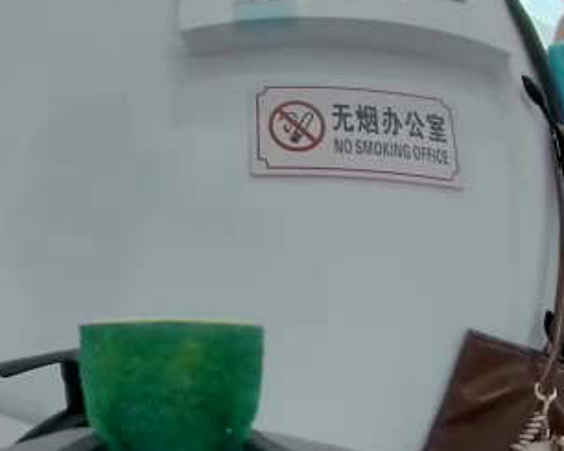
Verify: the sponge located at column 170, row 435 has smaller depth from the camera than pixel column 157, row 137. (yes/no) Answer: Yes.
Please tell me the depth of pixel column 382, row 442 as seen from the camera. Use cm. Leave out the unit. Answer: 30.5
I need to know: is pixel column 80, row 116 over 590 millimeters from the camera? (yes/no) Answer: No.
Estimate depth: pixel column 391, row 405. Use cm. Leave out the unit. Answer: 31.3
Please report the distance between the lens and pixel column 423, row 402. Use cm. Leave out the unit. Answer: 31.8
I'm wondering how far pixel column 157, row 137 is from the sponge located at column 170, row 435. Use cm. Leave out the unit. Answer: 34.5
